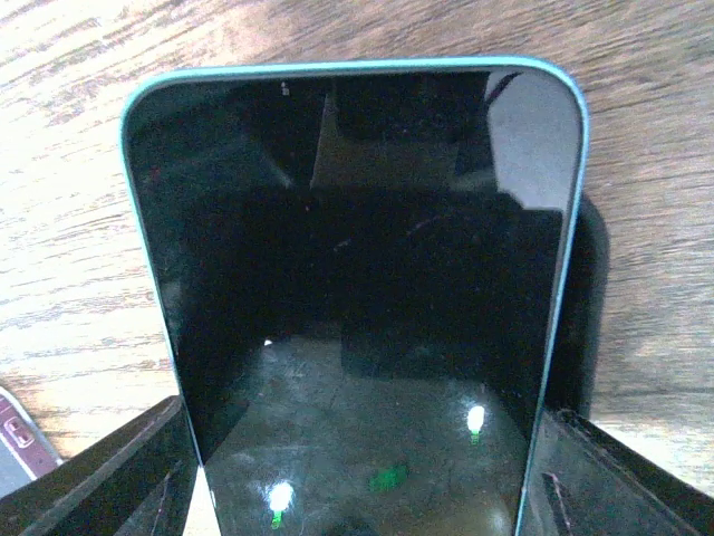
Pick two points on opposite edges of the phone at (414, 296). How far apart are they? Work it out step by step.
Physical span: about 7.0 cm
Edge pixels: (158, 298), (560, 295)
Apparent span = sqrt((560 - 158)^2 + (298 - 295)^2) = 402 px
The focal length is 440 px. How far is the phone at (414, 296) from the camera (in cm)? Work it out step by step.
Distance from the camera = focal length * physical span / apparent span = 440 * 7.0 / 402 = 7.7 cm
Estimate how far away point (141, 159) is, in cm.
6.9
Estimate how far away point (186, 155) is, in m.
0.069
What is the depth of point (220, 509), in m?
0.099
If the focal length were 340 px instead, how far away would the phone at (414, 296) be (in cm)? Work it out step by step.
Distance from the camera = focal length * physical span / apparent span = 340 * 7.0 / 402 = 5.9 cm
